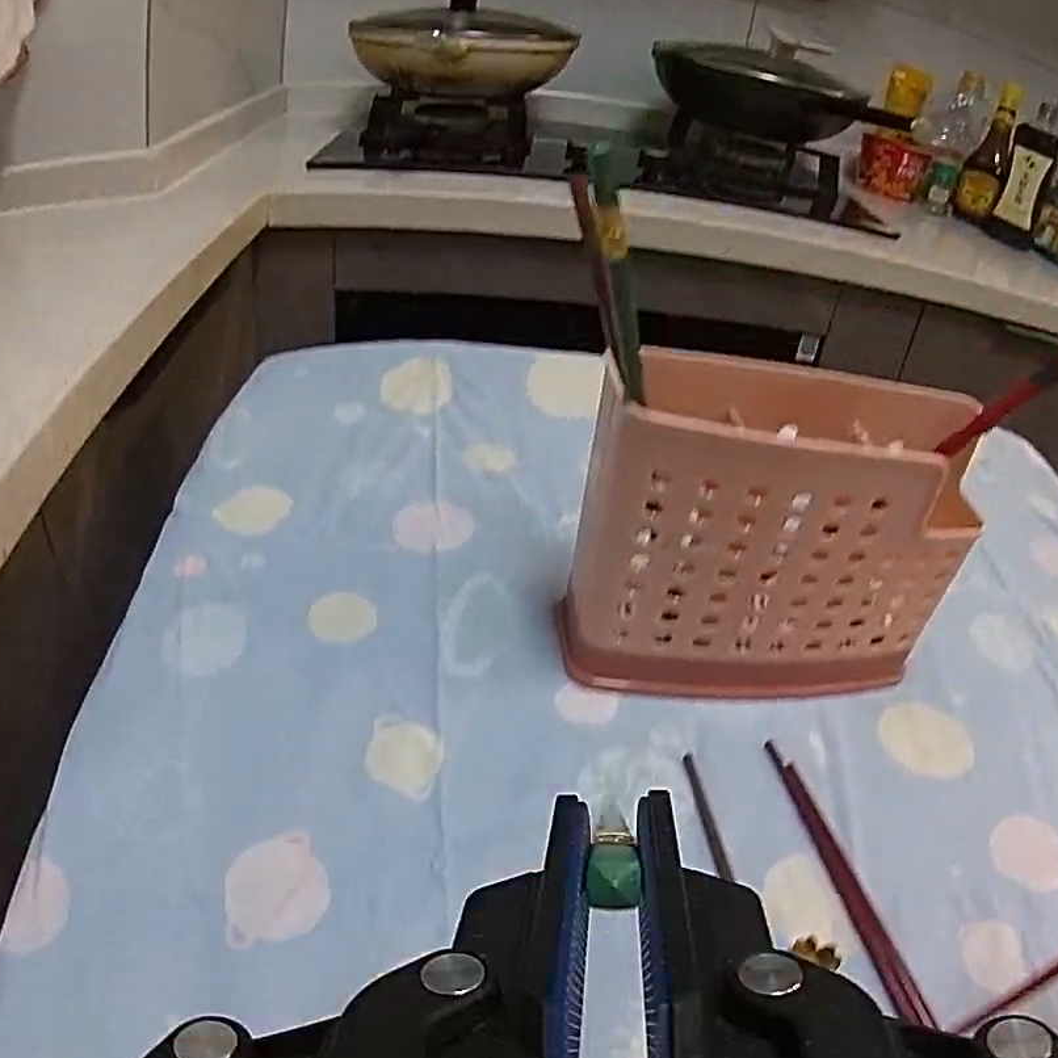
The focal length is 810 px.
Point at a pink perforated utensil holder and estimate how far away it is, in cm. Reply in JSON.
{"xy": [743, 557], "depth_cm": 33.2}
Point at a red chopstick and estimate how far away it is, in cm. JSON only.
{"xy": [999, 408], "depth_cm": 29.1}
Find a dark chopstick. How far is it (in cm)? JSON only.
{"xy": [708, 818], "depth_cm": 33.3}
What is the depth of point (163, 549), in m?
0.40
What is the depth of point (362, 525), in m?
0.43
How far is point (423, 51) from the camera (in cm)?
80.2
